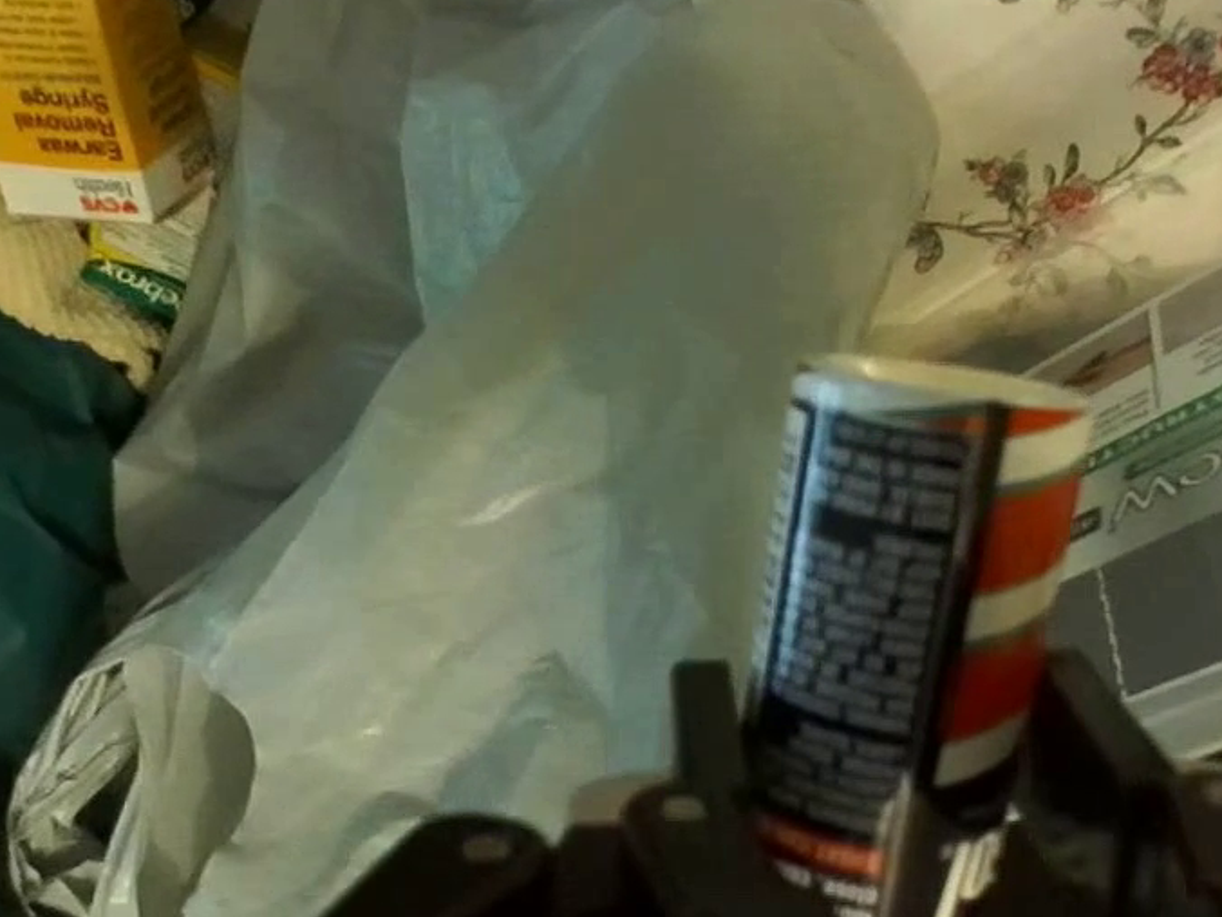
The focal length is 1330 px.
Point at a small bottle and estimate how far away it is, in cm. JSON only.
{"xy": [872, 552], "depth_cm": 14.2}
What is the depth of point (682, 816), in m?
0.123
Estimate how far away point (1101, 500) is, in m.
0.268
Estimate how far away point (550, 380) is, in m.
0.289
